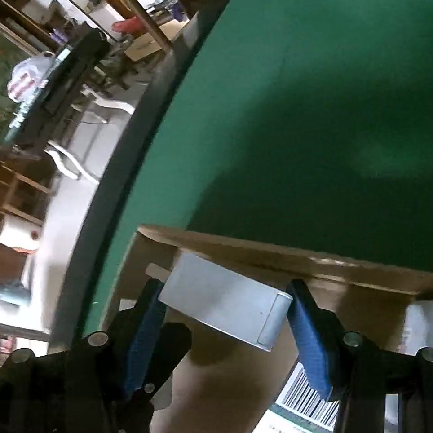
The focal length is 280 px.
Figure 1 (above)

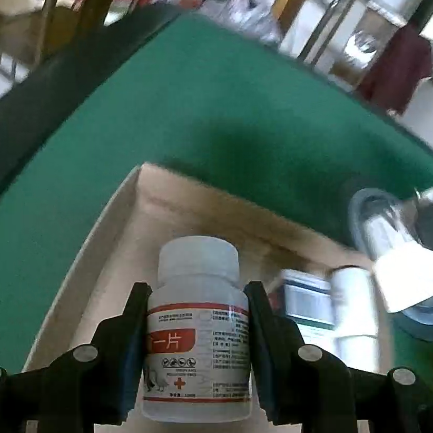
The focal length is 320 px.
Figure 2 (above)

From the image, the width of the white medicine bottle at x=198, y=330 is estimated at 31 mm.
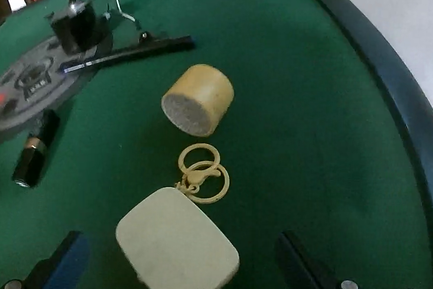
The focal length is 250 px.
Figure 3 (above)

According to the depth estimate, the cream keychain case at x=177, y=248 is 116 mm from the camera.
